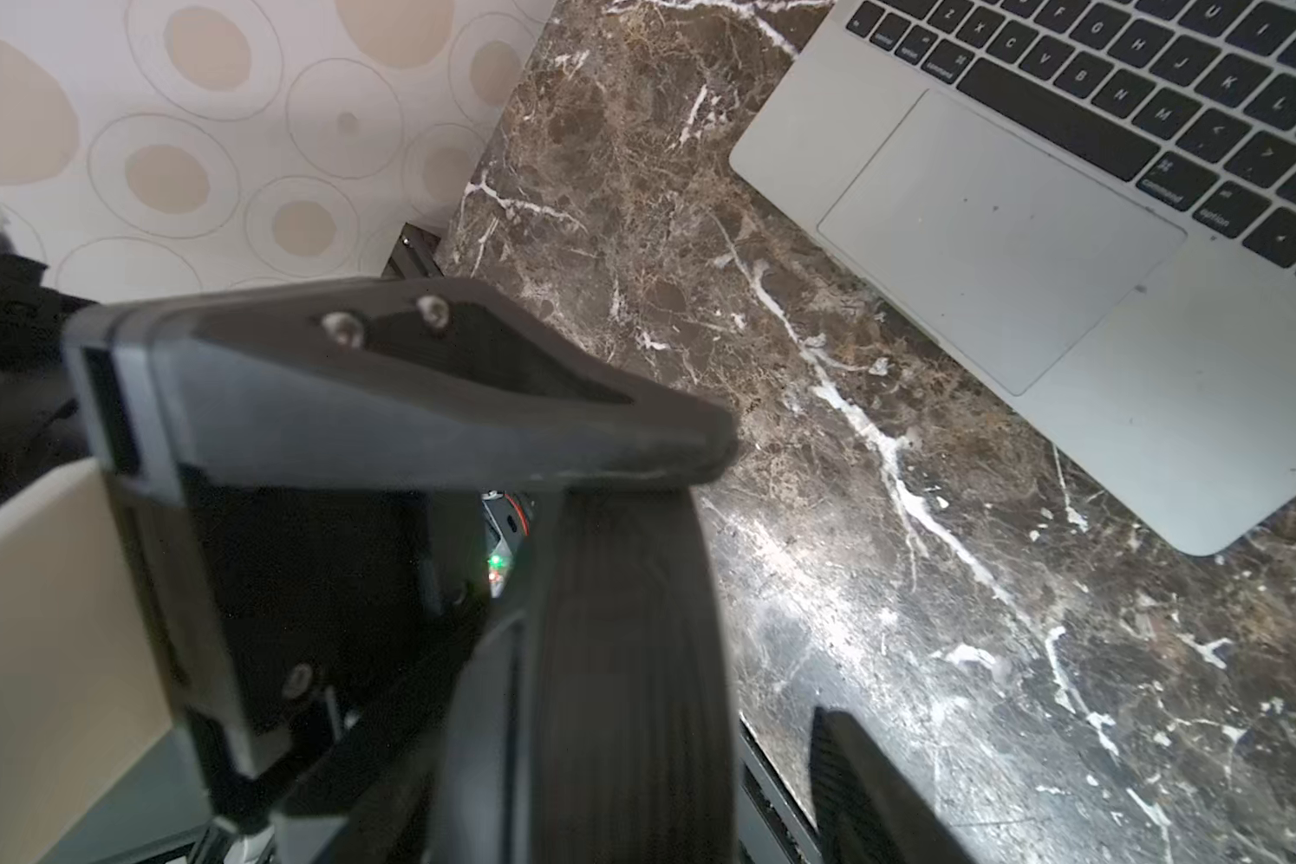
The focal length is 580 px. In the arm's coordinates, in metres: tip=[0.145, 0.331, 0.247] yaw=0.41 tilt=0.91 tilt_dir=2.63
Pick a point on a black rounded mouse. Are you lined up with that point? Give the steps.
Black rounded mouse: at (619, 664)
Going straight down, the gripper lands at: (945, 621)
Error right in the image ≈ 0.018 m, after correcting for the viewing angle (in raw pixels, the point is left of the landing spot)
Error up in the image ≈ 0.017 m, after correcting for the viewing angle (in raw pixels, the point is below the landing spot)
Image right, in the arm's axes = (cos(yaw), sin(yaw)) = (cos(0.41), sin(0.41)) = (0.917, 0.399)
Image up, in the arm's axes = (-sin(yaw), cos(yaw)) = (-0.399, 0.917)
Move = error right * image right + error up * image up = 0.018 * (0.917, 0.399) + 0.017 * (-0.399, 0.917) = (0.010, 0.023) m
Goal = tip + move = (0.145, 0.331) + (0.010, 0.023) = (0.155, 0.354) m
Distance to move = sqrt(0.010^2 + 0.023^2) = 0.025 m
Lined up (within 0.02 m)? 0.025 >= 0.02, so no
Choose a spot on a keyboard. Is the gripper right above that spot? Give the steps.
Keyboard: at (1159, 31)
Going straight down, the gripper lands at: (945, 621)
Error right in the image ≈ 0.107 m
Error up in the image ≈ 0.231 m
Image right, in the arm's axes = (cos(yaw), sin(yaw)) = (cos(0.41), sin(0.41)) = (0.917, 0.399)
Image up, in the arm's axes = (-sin(yaw), cos(yaw)) = (-0.399, 0.917)
Move = error right * image right + error up * image up = 0.107 * (0.917, 0.399) + 0.231 * (-0.399, 0.917) = (0.006, 0.255) m
Goal = tip + move = (0.145, 0.331) + (0.006, 0.255) = (0.151, 0.586) m
Distance to move = sqrt(0.006^2 + 0.255^2) = 0.255 m
Lined up (within 0.02 m)? 0.255 >= 0.02, so no
